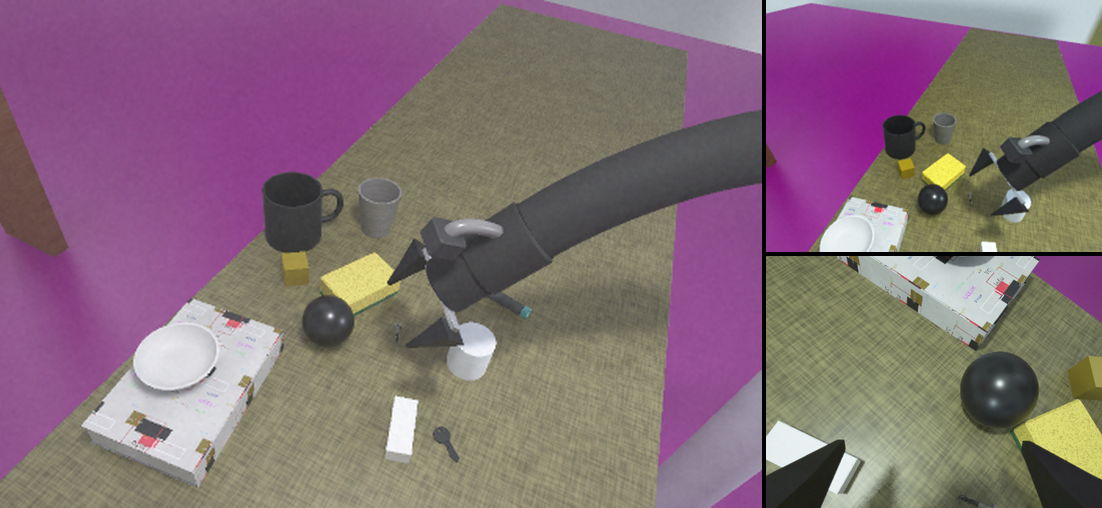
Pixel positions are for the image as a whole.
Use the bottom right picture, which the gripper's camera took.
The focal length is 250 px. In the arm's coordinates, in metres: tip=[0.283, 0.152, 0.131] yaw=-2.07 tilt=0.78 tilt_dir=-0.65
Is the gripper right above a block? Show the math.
Block: pixel (798, 445)
Going straight down, the gripper lands at: (915, 466)
Offset right in the image ≈ -0.089 m
Offset up in the image ≈ 0.011 m
Image right, in the arm's axes = (cos(yaw), sin(yaw)) = (cos(-2.07), sin(-2.07)) = (-0.479, -0.878)
Image up, in the arm's axes = (-sin(yaw), cos(yaw)) = (0.878, -0.479)
Move = offset right * image right + offset up * image up = -0.089 * (-0.479, -0.878) + 0.011 * (0.878, -0.479) = (0.052, 0.073) m
New position = tip + move = (0.283, 0.152) + (0.052, 0.073) = (0.335, 0.225) m
Distance to move = sqrt(0.052^2 + 0.073^2) = 0.090 m
Lined up (within 0.02 m)? 0.090 >= 0.02, so no
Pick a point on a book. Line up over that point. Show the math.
Book: pixel (951, 287)
Going straight down, the gripper lands at: (915, 466)
Offset right in the image ≈ 0.025 m
Offset up in the image ≈ 0.169 m
Image right, in the arm's axes = (cos(yaw), sin(yaw)) = (cos(-2.07), sin(-2.07)) = (-0.479, -0.878)
Image up, in the arm's axes = (-sin(yaw), cos(yaw)) = (0.878, -0.479)
Move = offset right * image right + offset up * image up = 0.025 * (-0.479, -0.878) + 0.169 * (0.878, -0.479) = (0.136, -0.103) m
New position = tip + move = (0.283, 0.152) + (0.136, -0.103) = (0.419, 0.049) m
Distance to move = sqrt(0.136^2 + (-0.103)^2) = 0.171 m
Lined up already (within 0.02 m)? 0.171 >= 0.02, so no
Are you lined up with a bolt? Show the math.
Bolt: pixel (980, 505)
Going straight down, the gripper lands at: (915, 466)
Offset right in the image ≈ 0.054 m
Offset up in the image ≈ -0.030 m
Image right, in the arm's axes = (cos(yaw), sin(yaw)) = (cos(-2.07), sin(-2.07)) = (-0.479, -0.878)
Image up, in the arm's axes = (-sin(yaw), cos(yaw)) = (0.878, -0.479)
Move = offset right * image right + offset up * image up = 0.054 * (-0.479, -0.878) + (-0.030) * (0.878, -0.479) = (-0.052, -0.033) m
New position = tip + move = (0.283, 0.152) + (-0.052, -0.033) = (0.231, 0.119) m
Distance to move = sqrt((-0.052)^2 + (-0.033)^2) = 0.062 m
Lined up (within 0.02 m)? 0.062 >= 0.02, so no
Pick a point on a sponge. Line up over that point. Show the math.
Sponge: pixel (1074, 442)
Going straight down, the gripper lands at: (915, 466)
Offset right in the image ≈ 0.131 m
Offset up in the image ≈ 0.019 m
Image right, in the arm's axes = (cos(yaw), sin(yaw)) = (cos(-2.07), sin(-2.07)) = (-0.479, -0.878)
Image up, in the arm's axes = (-sin(yaw), cos(yaw)) = (0.878, -0.479)
Move = offset right * image right + offset up * image up = 0.131 * (-0.479, -0.878) + 0.019 * (0.878, -0.479) = (-0.046, -0.124) m
New position = tip + move = (0.283, 0.152) + (-0.046, -0.124) = (0.237, 0.028) m
Distance to move = sqrt((-0.046)^2 + (-0.124)^2) = 0.132 m
Lined up already (within 0.02 m)? 0.132 >= 0.02, so no
